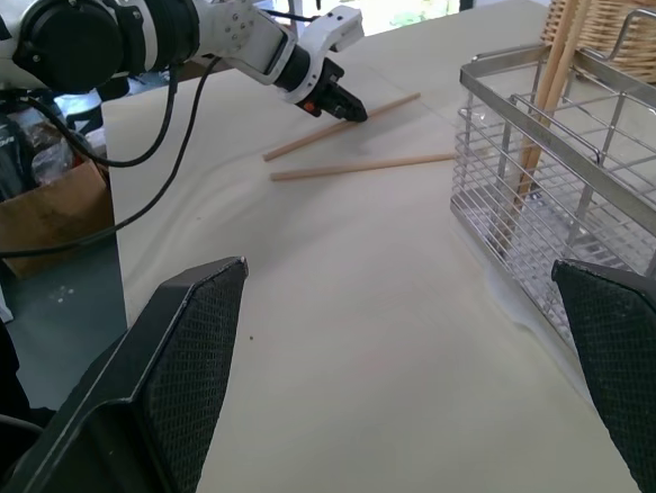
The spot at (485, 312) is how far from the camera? 320 mm
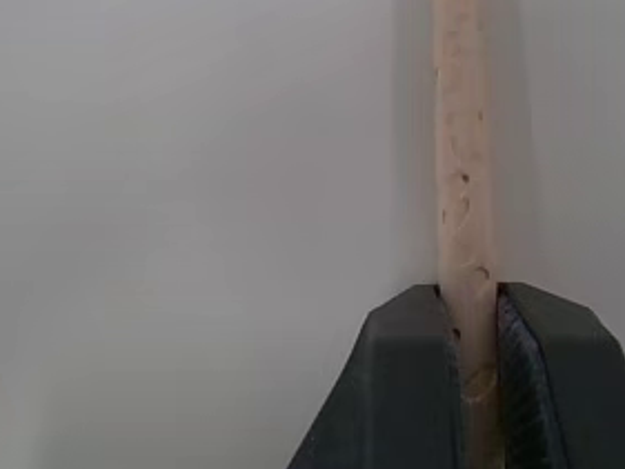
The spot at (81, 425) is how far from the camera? 100 mm
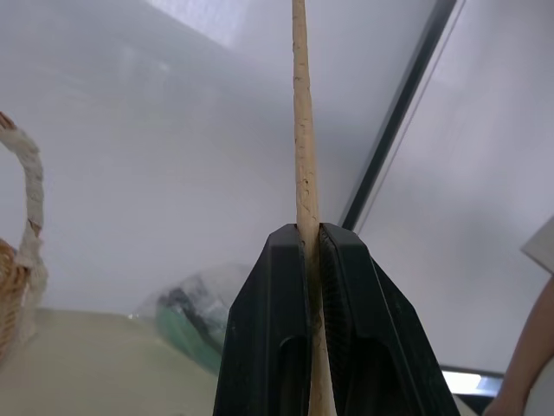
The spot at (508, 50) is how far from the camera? 810 mm
